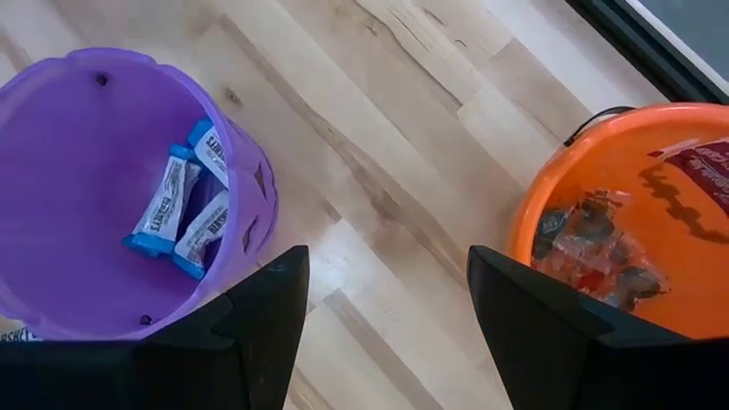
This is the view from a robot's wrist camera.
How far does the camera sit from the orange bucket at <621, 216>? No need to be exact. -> 11 in.
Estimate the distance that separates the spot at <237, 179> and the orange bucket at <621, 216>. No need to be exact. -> 11 in.
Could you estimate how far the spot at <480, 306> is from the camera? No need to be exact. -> 4 in.
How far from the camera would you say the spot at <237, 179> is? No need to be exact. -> 8 in.
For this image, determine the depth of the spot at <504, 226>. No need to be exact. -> 12 in.
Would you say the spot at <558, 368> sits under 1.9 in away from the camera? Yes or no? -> No.
